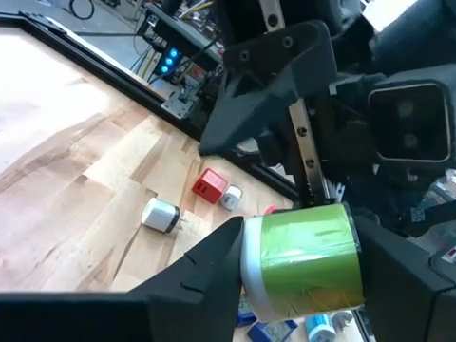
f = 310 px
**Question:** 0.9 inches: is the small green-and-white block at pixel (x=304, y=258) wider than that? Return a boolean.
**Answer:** true

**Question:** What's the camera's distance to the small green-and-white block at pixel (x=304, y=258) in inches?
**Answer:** 3.4 inches

